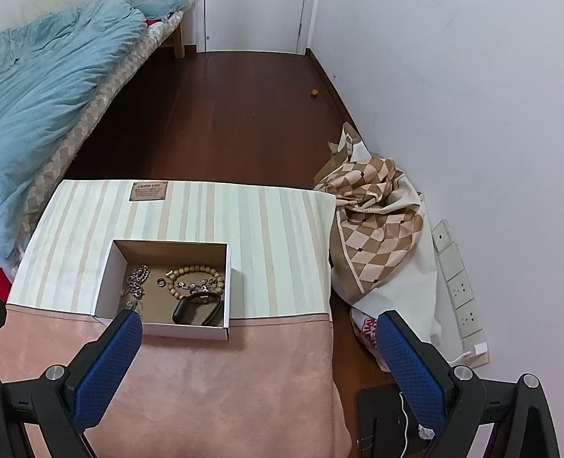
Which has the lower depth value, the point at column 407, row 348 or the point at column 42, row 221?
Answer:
the point at column 407, row 348
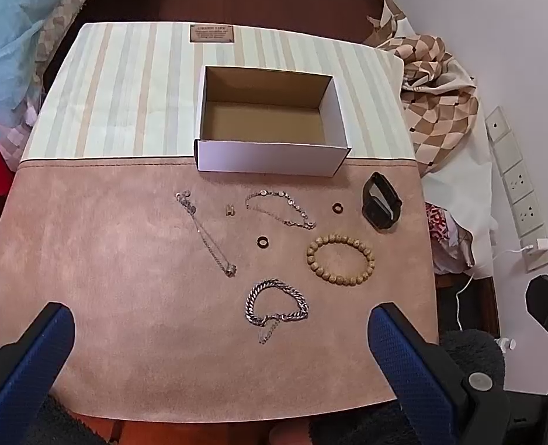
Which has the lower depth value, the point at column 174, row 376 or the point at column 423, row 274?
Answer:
the point at column 174, row 376
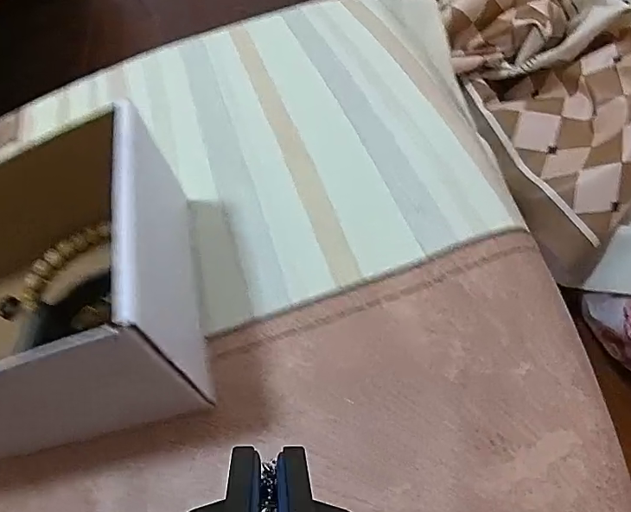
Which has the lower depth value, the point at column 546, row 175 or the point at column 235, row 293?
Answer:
the point at column 235, row 293
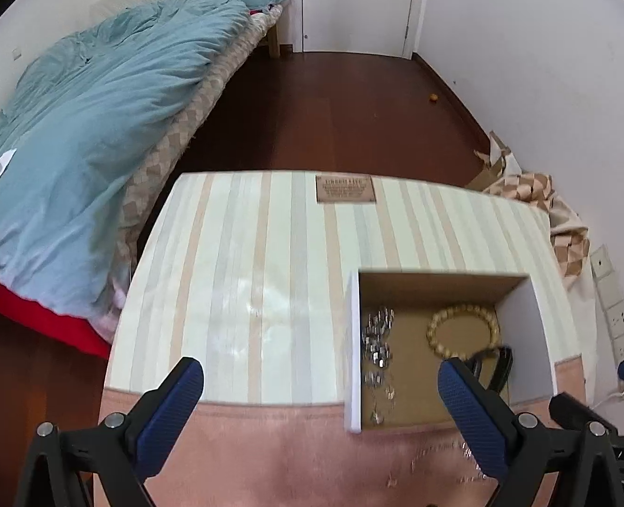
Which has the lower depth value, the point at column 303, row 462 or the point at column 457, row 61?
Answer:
the point at column 303, row 462
